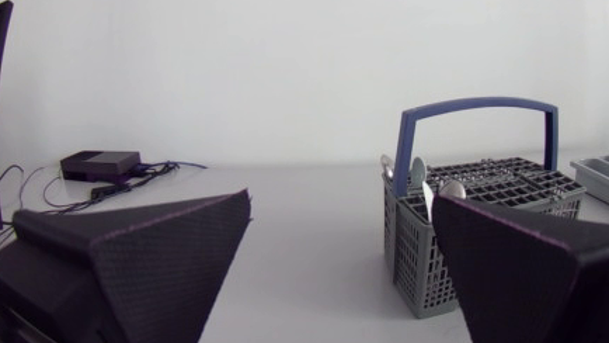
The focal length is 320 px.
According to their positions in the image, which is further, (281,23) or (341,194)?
(281,23)

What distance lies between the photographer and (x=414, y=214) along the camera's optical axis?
28.2 cm

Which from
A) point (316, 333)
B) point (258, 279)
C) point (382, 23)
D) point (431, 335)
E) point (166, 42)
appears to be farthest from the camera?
point (166, 42)

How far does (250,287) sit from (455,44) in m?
0.72

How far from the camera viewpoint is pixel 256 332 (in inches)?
11.93

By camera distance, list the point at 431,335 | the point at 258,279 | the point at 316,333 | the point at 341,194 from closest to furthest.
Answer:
the point at 431,335 < the point at 316,333 < the point at 258,279 < the point at 341,194

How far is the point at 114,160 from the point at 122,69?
0.898ft

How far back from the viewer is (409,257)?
29.9cm

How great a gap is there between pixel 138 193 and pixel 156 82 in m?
0.32

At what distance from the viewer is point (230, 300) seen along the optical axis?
0.35m

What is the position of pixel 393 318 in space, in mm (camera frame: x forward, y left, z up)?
(307, -88, -160)

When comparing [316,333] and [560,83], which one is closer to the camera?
[316,333]

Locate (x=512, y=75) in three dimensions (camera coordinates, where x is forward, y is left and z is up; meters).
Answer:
(0.708, -0.570, 0.249)

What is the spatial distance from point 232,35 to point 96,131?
0.55 m

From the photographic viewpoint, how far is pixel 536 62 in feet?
2.25

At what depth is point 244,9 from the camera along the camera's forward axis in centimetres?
71.1

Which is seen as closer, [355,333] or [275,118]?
[355,333]

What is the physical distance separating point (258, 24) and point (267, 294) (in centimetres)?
62.3

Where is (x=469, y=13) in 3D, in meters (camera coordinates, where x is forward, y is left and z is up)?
(0.666, -0.422, 0.400)

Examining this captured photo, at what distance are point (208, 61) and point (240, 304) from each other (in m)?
0.62

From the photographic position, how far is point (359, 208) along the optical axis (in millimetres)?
570

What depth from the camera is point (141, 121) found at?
831 mm

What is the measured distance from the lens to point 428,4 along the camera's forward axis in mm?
670
